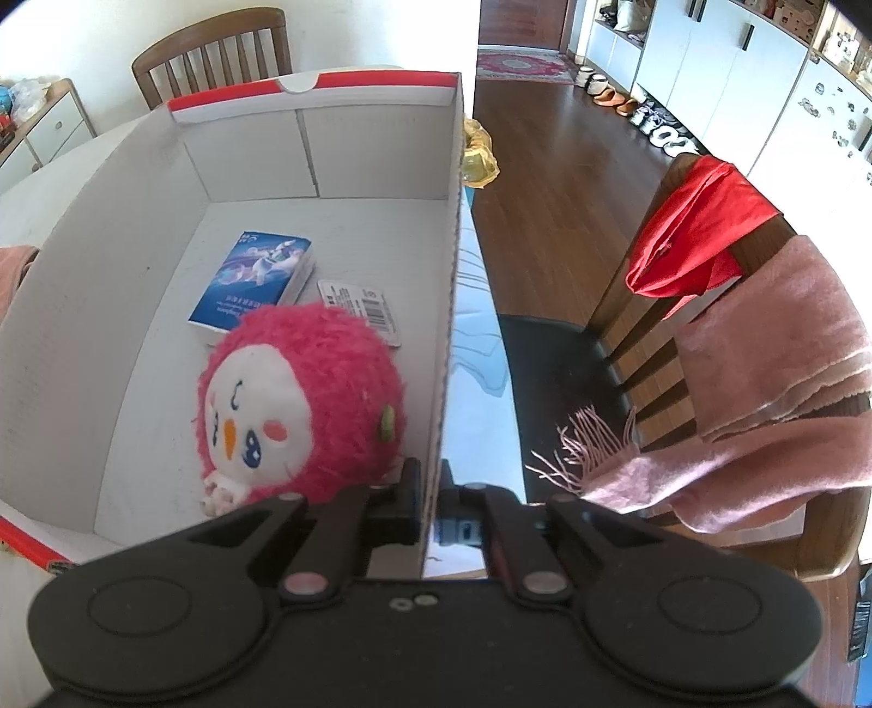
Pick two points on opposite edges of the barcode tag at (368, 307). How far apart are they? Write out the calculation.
True span ≈ 4.8 cm
Endpoints: (326, 280), (396, 325)
Apparent span = √((396 − 326)² + (325 − 280)²) = 83 px
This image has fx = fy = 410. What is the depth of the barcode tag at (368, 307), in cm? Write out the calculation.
Distance = focal length × true span / apparent span = 410 × 4.8 / 83 = 23.7 cm
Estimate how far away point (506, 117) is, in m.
1.690
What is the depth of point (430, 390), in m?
0.220
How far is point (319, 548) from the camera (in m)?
0.067
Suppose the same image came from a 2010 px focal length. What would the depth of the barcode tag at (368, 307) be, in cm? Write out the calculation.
Distance = focal length × true span / apparent span = 2010 × 4.8 / 83 = 116.2 cm
